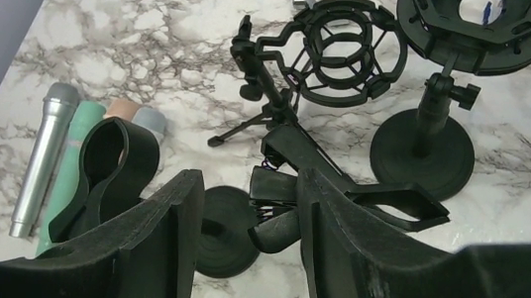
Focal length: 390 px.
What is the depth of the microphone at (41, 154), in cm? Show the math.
Actual size ≈ 23.1 cm
Edges: (12, 235), (67, 84)
Size in the image = √((67 − 12)² + (235 − 84)²) = 161 px
Distance = focal length × actual size ÷ size in the image = 390 × 23.1 ÷ 161 = 56.0 cm
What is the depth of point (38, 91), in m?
0.661
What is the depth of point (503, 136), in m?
0.422
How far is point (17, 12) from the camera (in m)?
0.748
